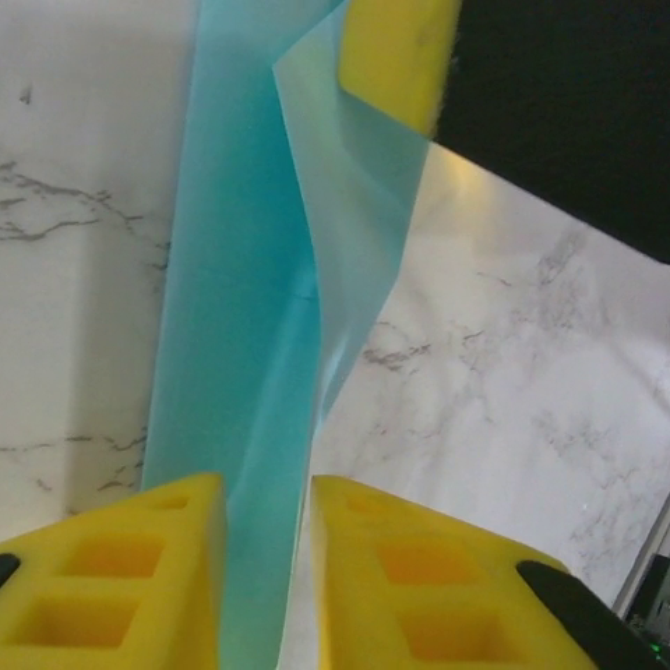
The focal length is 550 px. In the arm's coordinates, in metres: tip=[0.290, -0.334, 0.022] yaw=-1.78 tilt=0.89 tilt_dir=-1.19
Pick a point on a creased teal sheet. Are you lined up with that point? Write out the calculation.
Creased teal sheet: at (298, 180)
Going straight down, the gripper lands at: (230, 488)
Error right in the picture ≈ 0.010 m
Error up in the picture ≈ 0.057 m
Picture right, in the arm's axes = (cos(yaw), sin(yaw)) = (cos(-1.78), sin(-1.78)) = (-0.208, -0.978)
Picture up, in the arm's axes = (-sin(yaw), cos(yaw)) = (0.978, -0.208)
Move = error right × picture right + error up × picture up = 0.010 × (-0.208, -0.978) + 0.057 × (0.978, -0.208) = (0.054, -0.022) m
Target = tip + move = (0.290, -0.334) + (0.054, -0.022) = (0.344, -0.356) m
Distance to move = √(0.054² + (-0.022)²) = 0.058 m
Lined up (within 0.02 m)? 0.058 ≥ 0.02, so no
